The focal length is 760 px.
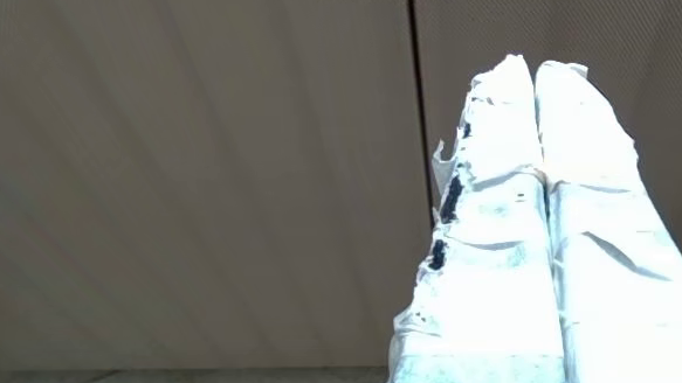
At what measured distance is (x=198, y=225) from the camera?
472 mm

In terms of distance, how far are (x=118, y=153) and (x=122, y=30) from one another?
3.92 inches

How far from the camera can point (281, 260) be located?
507 millimetres

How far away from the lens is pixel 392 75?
1.074ft

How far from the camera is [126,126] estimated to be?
15.13 inches

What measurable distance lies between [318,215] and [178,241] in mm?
99

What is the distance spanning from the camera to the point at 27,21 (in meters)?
0.325

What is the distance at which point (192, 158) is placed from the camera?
0.404 metres

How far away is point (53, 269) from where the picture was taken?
0.547 m

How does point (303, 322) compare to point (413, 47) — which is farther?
point (303, 322)

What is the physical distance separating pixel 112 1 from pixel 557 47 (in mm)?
178

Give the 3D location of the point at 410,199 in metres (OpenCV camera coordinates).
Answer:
(0.039, 0.004, 0.422)

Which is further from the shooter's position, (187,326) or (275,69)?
(187,326)

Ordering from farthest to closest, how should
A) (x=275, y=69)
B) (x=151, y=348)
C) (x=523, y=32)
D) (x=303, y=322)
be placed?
(x=151, y=348) > (x=303, y=322) > (x=275, y=69) > (x=523, y=32)

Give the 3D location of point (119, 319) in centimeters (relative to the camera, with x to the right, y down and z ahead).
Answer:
(-16.5, 9.6, 62.6)

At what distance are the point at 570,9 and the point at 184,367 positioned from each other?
55.0 centimetres

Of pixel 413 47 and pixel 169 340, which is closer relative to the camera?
pixel 413 47

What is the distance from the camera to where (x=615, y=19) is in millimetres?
283

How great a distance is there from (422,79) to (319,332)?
1.101 ft

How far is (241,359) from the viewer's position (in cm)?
69.3

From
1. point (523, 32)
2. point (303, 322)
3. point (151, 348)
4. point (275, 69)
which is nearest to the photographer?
point (523, 32)

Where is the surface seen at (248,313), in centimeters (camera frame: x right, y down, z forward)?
(-6.5, 8.9, 59.3)

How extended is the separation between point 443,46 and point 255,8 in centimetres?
7.6
